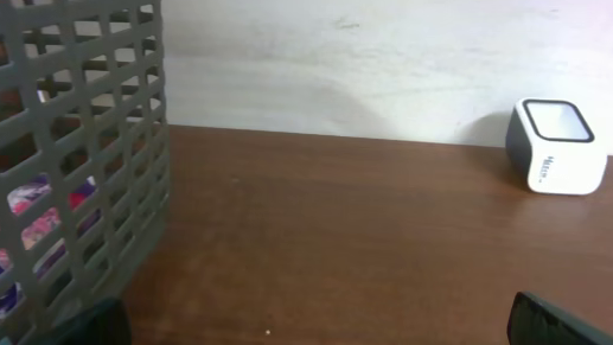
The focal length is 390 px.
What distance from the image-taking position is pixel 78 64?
226mm

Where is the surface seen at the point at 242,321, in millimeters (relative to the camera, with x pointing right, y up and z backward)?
(-51, -120, -307)

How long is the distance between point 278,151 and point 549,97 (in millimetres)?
414

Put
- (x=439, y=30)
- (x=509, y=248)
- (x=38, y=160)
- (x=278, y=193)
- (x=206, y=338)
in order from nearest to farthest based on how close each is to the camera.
(x=38, y=160), (x=206, y=338), (x=509, y=248), (x=278, y=193), (x=439, y=30)

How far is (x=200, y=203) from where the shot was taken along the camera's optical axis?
0.46 m

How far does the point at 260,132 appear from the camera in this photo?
2.117 ft

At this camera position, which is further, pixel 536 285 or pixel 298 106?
pixel 298 106

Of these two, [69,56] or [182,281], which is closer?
[69,56]

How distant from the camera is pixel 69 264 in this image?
24.3 cm

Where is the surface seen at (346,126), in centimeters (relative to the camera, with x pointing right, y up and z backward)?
(6.7, 7.5, -63.1)

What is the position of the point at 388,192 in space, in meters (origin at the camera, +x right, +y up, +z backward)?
(0.103, -0.025, -0.481)

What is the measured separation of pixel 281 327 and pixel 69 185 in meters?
0.18

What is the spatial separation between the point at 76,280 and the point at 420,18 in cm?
50.7

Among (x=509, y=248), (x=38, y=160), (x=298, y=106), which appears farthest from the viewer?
(x=298, y=106)

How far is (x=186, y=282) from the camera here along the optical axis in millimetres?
345

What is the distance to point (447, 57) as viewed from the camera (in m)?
0.56

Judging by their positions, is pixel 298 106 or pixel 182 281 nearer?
pixel 182 281

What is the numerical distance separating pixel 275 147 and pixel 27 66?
41.3 centimetres

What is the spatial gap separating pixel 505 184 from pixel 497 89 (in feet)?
0.51

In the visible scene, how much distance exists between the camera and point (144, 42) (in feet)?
0.98

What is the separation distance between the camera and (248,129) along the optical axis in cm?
65.7

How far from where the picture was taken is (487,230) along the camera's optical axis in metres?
0.41

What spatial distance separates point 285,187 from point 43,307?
0.30 metres
